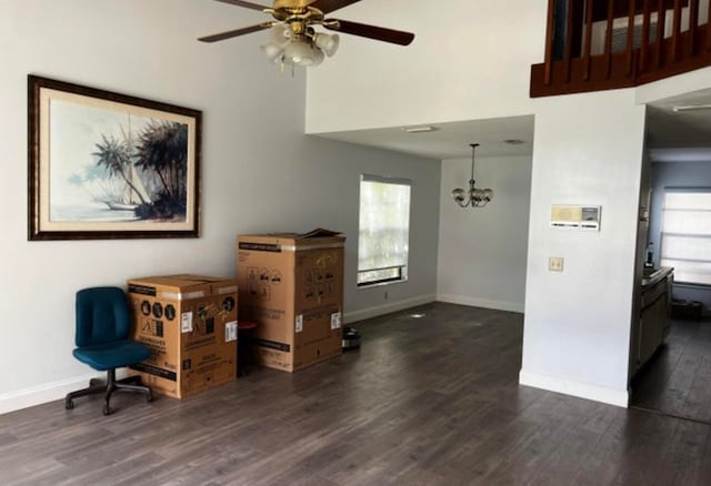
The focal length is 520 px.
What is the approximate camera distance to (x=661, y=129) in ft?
15.9

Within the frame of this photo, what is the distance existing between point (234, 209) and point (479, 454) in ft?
10.6

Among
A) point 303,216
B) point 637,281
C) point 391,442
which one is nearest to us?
point 391,442

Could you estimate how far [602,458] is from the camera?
127 inches

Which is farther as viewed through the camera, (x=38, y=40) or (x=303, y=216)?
(x=303, y=216)

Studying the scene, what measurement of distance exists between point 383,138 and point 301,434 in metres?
3.71

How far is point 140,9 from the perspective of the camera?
165 inches

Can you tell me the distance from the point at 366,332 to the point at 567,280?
278cm

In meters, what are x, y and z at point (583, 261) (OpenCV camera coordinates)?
(1.87, 0.15, 4.24)

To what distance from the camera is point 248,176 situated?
17.4 ft

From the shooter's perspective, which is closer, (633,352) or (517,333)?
(633,352)

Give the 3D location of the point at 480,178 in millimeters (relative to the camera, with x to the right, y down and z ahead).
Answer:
(2000, -1040, 8281)

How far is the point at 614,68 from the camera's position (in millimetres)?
3998

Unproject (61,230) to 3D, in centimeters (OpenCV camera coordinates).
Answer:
(-217, -9, 382)

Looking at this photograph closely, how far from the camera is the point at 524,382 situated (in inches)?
179

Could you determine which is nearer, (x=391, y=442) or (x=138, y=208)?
(x=391, y=442)

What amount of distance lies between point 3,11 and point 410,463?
12.9ft

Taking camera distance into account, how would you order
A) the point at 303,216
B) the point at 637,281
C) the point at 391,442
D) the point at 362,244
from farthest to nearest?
the point at 362,244 → the point at 303,216 → the point at 637,281 → the point at 391,442

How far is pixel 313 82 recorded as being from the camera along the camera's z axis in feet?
19.1

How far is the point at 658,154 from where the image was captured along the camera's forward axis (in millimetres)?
7516

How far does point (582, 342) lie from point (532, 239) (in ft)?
3.09

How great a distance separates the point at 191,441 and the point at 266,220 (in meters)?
2.70

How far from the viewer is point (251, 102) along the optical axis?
5.26 meters
